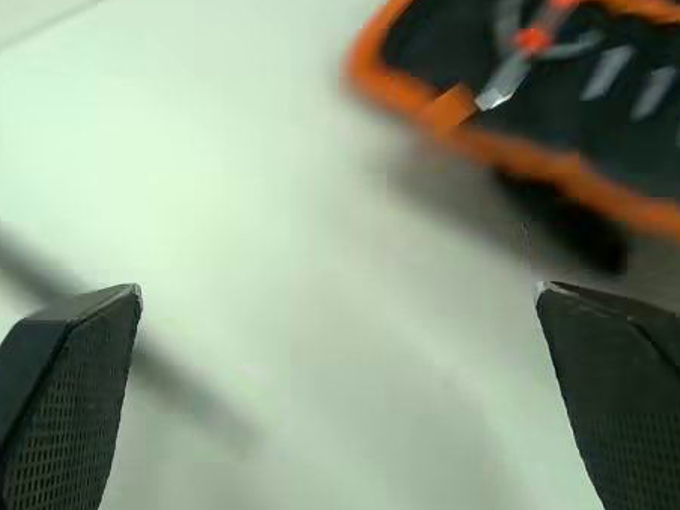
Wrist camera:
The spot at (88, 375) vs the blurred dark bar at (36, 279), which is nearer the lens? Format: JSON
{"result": "spot at (88, 375)"}

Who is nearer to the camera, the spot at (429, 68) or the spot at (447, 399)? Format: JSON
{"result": "spot at (447, 399)"}

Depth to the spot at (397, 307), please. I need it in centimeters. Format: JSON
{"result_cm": 15.0}

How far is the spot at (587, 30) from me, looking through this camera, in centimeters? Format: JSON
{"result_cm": 20.2}

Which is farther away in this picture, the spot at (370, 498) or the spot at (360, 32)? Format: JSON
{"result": "spot at (360, 32)"}

